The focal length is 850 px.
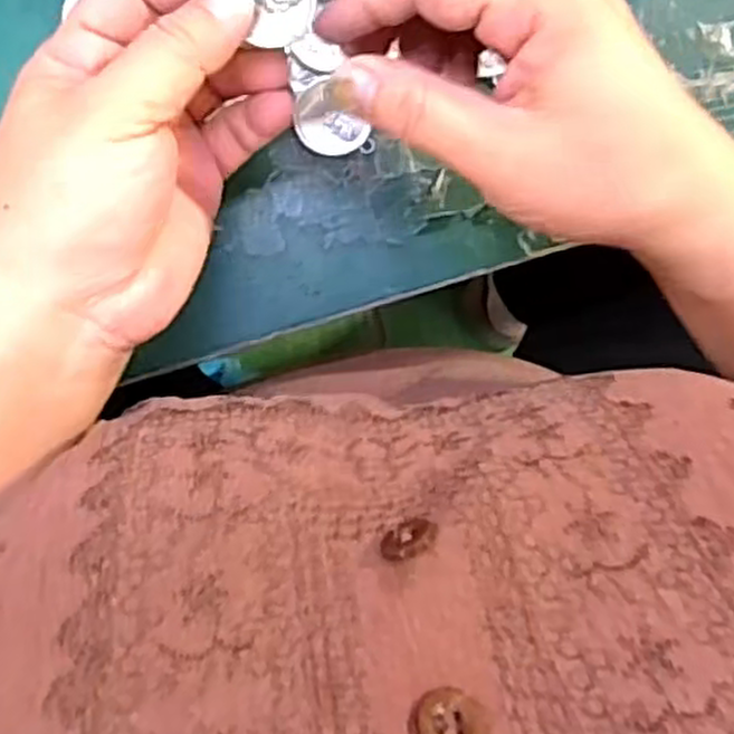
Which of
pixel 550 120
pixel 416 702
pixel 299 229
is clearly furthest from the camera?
pixel 299 229

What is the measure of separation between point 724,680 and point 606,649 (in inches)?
0.83

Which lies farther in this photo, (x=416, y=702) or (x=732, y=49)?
(x=732, y=49)

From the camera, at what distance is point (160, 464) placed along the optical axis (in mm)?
209

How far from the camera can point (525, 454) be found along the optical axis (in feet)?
0.713

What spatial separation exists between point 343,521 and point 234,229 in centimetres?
13.9

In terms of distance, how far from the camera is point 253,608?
0.609 ft

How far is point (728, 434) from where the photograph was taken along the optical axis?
219 millimetres

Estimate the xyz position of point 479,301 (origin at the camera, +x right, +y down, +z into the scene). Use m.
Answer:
(0.132, -0.085, 1.020)

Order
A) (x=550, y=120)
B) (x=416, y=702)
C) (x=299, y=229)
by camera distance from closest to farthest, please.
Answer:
1. (x=416, y=702)
2. (x=550, y=120)
3. (x=299, y=229)

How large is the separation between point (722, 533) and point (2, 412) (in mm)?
175

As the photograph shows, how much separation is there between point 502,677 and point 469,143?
12.3cm

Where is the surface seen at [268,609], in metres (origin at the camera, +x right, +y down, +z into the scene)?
(-0.021, 0.047, 0.186)

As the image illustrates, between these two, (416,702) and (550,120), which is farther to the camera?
(550,120)

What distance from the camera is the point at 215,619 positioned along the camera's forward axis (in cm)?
18.3

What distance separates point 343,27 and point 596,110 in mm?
77

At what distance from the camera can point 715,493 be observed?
208 millimetres

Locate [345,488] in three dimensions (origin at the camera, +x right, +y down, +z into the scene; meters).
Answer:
(-0.006, 0.027, 0.216)

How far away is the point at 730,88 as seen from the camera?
0.322 meters

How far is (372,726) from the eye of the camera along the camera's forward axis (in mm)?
169

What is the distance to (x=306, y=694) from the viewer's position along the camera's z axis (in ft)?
0.568

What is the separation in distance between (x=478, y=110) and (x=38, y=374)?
136 millimetres
